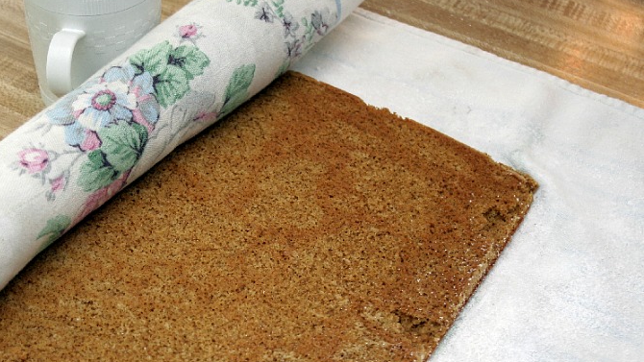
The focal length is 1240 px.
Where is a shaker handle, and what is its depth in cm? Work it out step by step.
Location: (61, 60)
Edge pixels: (55, 94), (67, 28)
Span in pixels = sqrt((67 - 55)**2 + (94 - 28)**2) = 67 px
True span ~ 4.9 cm
Distance from the camera = focal length * true span / span in pixels = 1240 * 4.9 / 67 = 90.7 cm
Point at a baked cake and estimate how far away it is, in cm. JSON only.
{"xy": [257, 300], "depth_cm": 84.9}
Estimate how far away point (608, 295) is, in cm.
87.6
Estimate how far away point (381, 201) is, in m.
0.915
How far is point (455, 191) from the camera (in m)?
0.925
